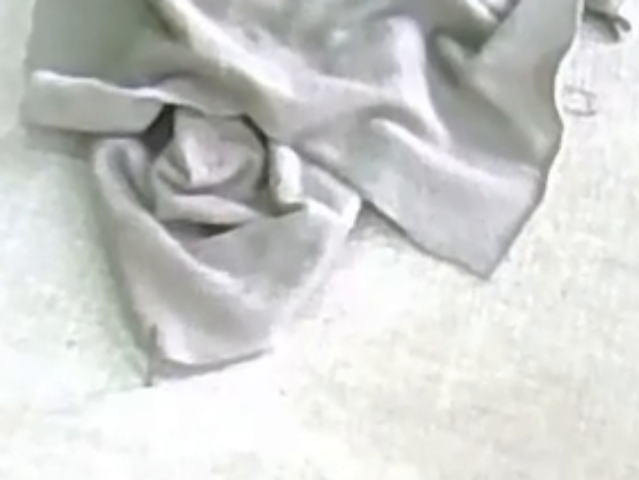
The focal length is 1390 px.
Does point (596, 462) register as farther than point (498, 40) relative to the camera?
No

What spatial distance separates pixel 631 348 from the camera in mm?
423

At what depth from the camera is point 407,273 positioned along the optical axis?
0.437 metres

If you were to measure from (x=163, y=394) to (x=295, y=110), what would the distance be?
103mm

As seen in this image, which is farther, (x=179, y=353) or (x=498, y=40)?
(x=498, y=40)

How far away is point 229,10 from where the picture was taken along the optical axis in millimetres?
473

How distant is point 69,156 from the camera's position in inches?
17.96

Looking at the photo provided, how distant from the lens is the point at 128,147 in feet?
1.462

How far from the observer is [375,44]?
1.545ft

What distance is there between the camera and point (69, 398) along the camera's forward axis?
402 mm

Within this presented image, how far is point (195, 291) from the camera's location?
1.366ft

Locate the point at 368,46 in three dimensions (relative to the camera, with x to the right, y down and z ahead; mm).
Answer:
(17, -65, 471)

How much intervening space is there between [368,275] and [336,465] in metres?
0.067

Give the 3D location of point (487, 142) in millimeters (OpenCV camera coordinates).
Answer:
(57, -33, 469)

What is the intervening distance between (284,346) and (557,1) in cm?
15.2

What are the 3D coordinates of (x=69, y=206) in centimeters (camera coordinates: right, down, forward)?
(-8.0, -1.1, 44.5)

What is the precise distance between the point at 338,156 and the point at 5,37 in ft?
0.436

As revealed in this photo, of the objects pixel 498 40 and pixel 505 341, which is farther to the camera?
pixel 498 40

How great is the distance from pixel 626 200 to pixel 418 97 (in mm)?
76

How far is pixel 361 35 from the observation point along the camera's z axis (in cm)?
47.5

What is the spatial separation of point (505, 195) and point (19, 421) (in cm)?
17.0
